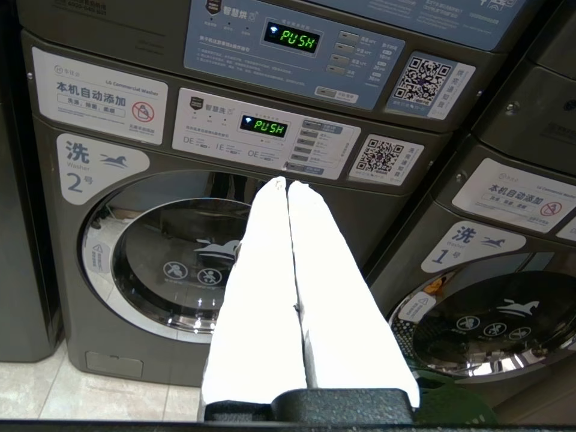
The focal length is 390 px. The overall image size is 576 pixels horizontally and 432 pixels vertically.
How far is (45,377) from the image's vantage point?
1074 millimetres

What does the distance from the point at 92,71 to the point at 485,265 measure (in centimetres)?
79.7

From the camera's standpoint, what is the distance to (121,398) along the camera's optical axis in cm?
110.8

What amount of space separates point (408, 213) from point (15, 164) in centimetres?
74.4

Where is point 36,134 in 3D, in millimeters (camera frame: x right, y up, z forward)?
(-403, 132, 598)

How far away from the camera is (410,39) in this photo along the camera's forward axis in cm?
53.5

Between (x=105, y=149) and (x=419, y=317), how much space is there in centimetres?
76.8

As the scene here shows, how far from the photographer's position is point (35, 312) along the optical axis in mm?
943

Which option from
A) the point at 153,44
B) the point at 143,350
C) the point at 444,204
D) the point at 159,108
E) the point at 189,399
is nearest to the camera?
the point at 153,44

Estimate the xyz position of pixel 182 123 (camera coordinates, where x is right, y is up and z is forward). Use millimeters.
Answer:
(-158, 139, 581)

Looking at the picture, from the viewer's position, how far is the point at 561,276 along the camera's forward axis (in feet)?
2.881

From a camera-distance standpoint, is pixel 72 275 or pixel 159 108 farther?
pixel 72 275

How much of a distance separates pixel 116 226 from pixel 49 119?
0.235 meters

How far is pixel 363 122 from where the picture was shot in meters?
0.615

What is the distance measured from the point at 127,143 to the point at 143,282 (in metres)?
0.377

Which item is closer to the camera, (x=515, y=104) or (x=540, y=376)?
(x=515, y=104)

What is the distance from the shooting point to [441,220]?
768mm

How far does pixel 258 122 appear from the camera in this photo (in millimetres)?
591

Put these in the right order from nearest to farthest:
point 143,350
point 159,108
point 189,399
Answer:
point 159,108, point 143,350, point 189,399

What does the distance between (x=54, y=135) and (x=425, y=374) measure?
104.3 cm

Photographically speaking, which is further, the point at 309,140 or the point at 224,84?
the point at 309,140

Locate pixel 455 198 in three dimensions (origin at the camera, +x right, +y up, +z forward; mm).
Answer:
(296, 32, 735)

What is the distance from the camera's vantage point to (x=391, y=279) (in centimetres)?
89.2
